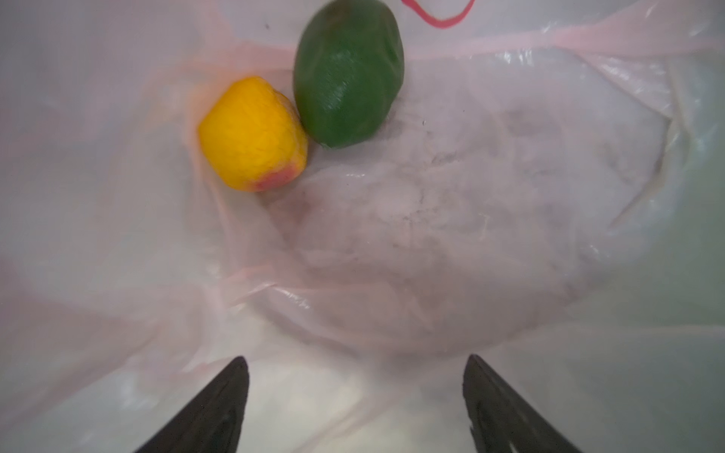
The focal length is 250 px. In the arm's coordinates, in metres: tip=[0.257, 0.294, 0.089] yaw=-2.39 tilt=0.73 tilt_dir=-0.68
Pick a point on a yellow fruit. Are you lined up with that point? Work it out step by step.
Yellow fruit: pixel (253, 133)
Spot straight below the gripper: (367, 339)
Error right in the image ≈ -0.057 m
Error up in the image ≈ 0.105 m
Image right, in the arm's axes = (cos(yaw), sin(yaw)) = (cos(-2.39), sin(-2.39)) = (-0.731, -0.683)
Image up, in the arm's axes = (-sin(yaw), cos(yaw)) = (0.683, -0.731)
Move = error right * image right + error up * image up = -0.057 * (-0.731, -0.683) + 0.105 * (0.683, -0.731) = (0.113, -0.038) m
New position = tip + move = (0.257, 0.294) + (0.113, -0.038) = (0.370, 0.256) m
Length of the move = sqrt(0.113^2 + (-0.038)^2) = 0.119 m
Lined up (within 0.02 m)? 0.119 >= 0.02, so no
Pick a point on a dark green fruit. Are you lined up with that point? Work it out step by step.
Dark green fruit: pixel (347, 71)
Spot straight below the gripper: (367, 339)
Error right in the image ≈ -0.004 m
Error up in the image ≈ 0.136 m
Image right, in the arm's axes = (cos(yaw), sin(yaw)) = (cos(-2.39), sin(-2.39)) = (-0.731, -0.683)
Image up, in the arm's axes = (-sin(yaw), cos(yaw)) = (0.683, -0.731)
Move = error right * image right + error up * image up = -0.004 * (-0.731, -0.683) + 0.136 * (0.683, -0.731) = (0.096, -0.097) m
New position = tip + move = (0.257, 0.294) + (0.096, -0.097) = (0.353, 0.197) m
Length of the move = sqrt(0.096^2 + (-0.097)^2) = 0.136 m
Lined up (within 0.02 m)? 0.136 >= 0.02, so no
